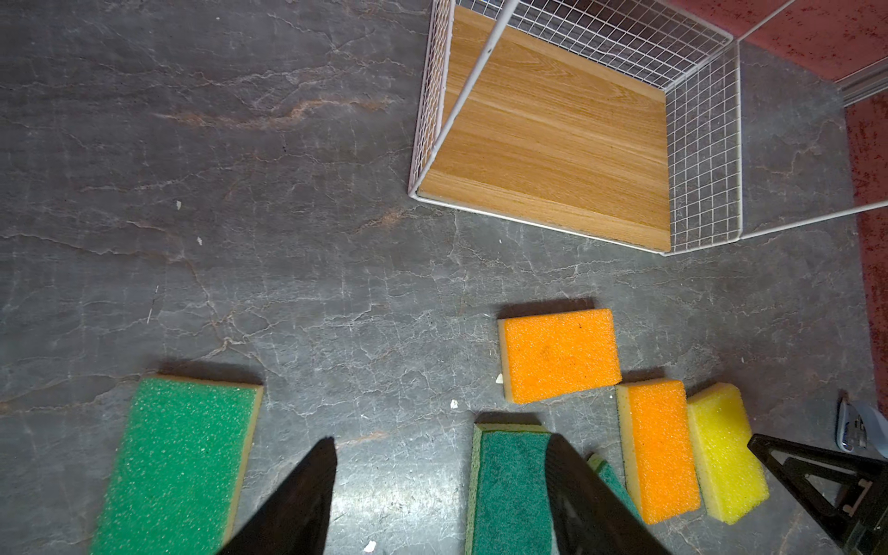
From the camera's view, which way should the orange sponge at 556,349 be slid if it is meant to get closer to the green sponge at 177,477 sideways: left or right?

left

In a camera frame with z pointing forward, is the z-offset from the orange sponge at 556,349 to the green sponge at 177,477 negative or positive?

negative

A person stands across from the camera looking straight at it. To that person, is the yellow sponge at 729,467 on the left or right side of the orange sponge at 556,349?

left

Reading across the image the way English is read, which one comes later, the green sponge at 177,477 or the yellow sponge at 729,467?

the yellow sponge

If a cord tied at the lens exactly reached the green sponge at 177,477, would it be too short for the orange sponge at 556,349?

yes

